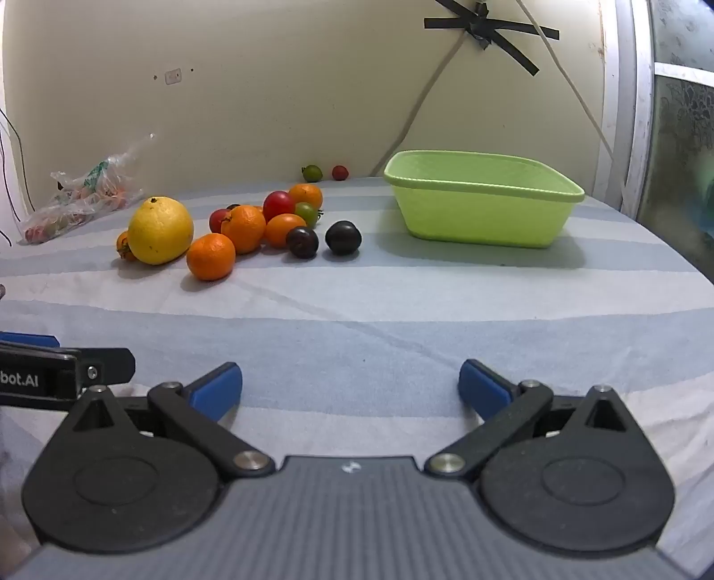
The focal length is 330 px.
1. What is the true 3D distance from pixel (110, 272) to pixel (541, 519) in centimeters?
about 38.1cm
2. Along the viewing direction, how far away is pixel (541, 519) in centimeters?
about 3.7cm
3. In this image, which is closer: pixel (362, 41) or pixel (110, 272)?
pixel (110, 272)
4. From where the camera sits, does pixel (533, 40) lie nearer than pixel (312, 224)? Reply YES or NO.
NO
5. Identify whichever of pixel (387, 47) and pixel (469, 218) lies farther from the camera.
pixel (387, 47)
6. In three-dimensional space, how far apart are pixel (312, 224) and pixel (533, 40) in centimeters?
about 49.6cm
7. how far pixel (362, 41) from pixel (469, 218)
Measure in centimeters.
about 36.9cm
